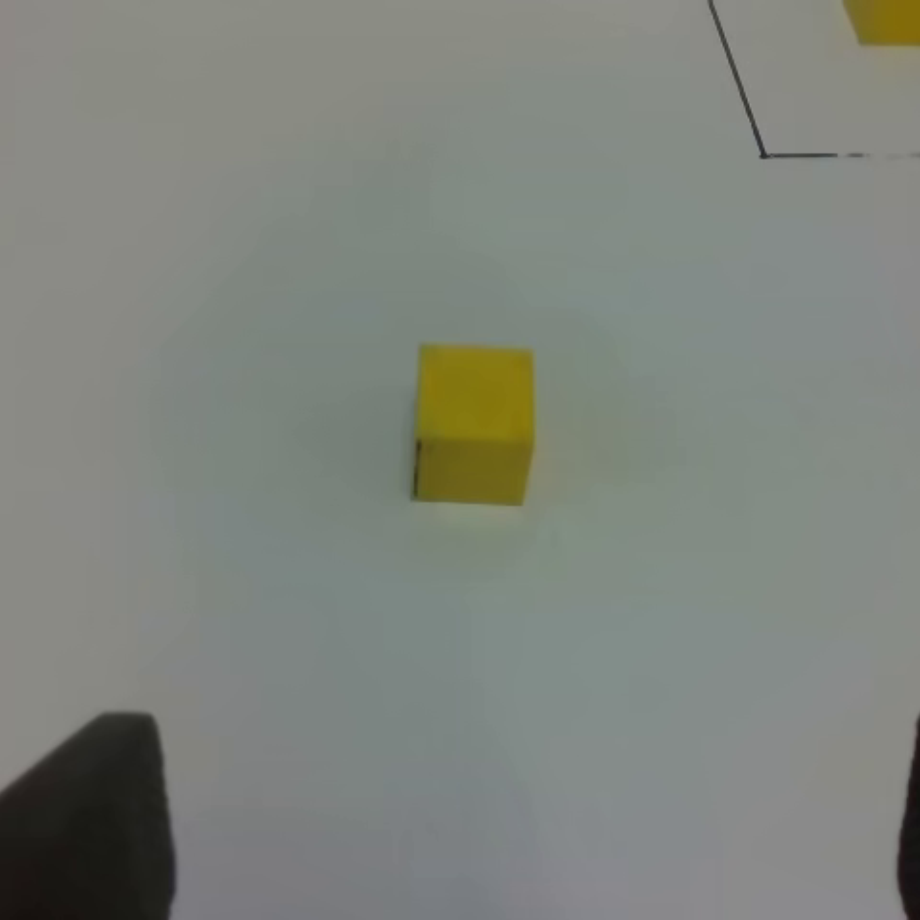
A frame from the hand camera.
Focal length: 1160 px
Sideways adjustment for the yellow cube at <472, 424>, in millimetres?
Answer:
16 millimeters to the left
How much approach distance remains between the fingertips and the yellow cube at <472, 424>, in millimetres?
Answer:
247 millimeters
